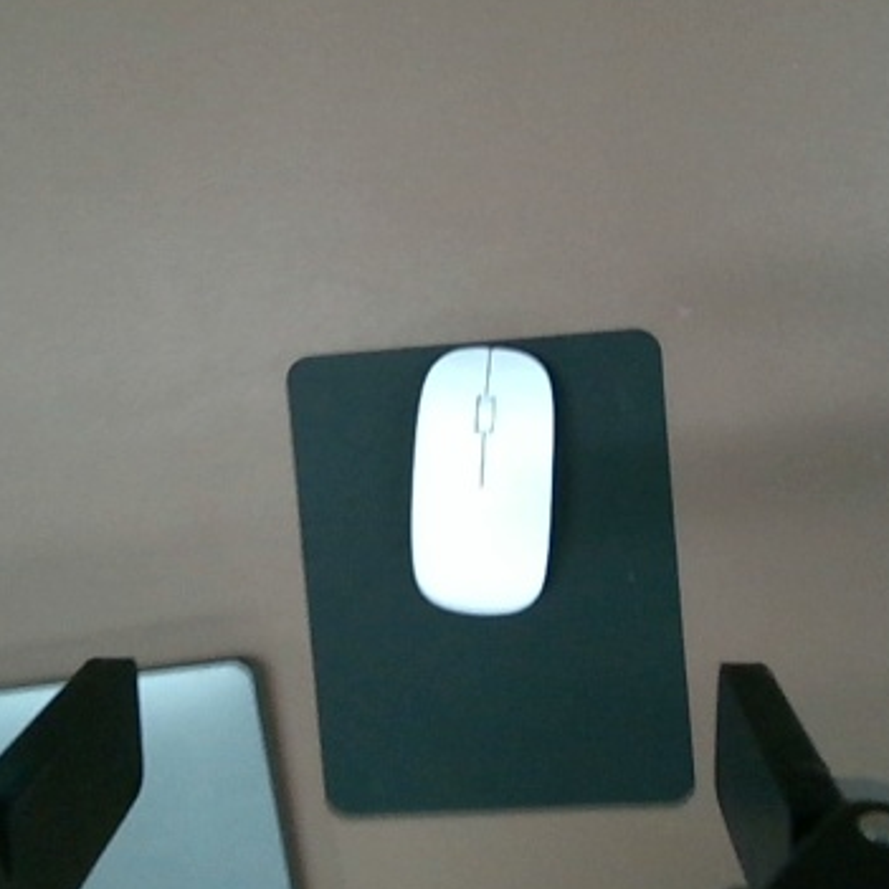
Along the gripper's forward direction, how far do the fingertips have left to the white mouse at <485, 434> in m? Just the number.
0.233
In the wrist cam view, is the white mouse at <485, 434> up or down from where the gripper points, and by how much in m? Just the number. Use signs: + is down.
-0.005
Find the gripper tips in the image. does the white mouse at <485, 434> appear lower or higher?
higher
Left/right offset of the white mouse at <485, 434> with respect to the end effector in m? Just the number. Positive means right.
0.008
